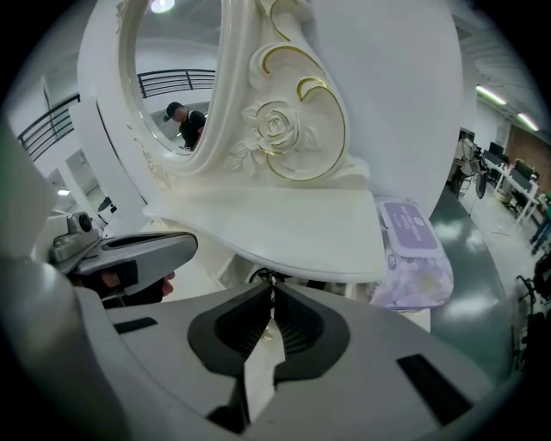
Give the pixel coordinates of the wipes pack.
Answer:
[411, 250]

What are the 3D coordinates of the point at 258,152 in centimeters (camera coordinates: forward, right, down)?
(19.2, -2.5, -10.5)

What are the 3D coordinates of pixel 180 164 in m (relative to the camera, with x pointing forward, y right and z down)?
(0.276, -0.242, -0.142)

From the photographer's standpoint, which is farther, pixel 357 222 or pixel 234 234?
pixel 234 234

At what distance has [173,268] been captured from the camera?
3.65 inches

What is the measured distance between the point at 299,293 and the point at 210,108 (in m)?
0.260

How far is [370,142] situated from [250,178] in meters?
0.201

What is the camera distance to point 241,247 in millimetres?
143

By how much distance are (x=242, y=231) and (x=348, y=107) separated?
0.655 ft

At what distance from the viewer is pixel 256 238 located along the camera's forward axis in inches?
5.87

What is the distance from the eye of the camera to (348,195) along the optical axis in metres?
0.166

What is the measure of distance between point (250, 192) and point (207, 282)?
0.632ft

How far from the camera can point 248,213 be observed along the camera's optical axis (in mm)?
192

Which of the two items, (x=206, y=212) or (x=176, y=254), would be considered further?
(x=206, y=212)

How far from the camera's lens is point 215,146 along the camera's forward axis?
20.1cm

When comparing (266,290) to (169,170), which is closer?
(266,290)

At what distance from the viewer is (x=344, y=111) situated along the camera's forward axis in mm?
106

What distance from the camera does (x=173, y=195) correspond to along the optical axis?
0.426 meters
